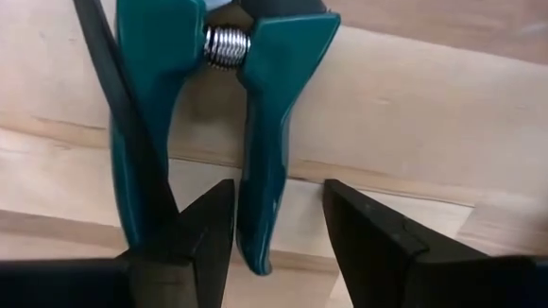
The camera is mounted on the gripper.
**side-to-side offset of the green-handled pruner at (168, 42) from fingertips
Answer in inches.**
left: 1.2

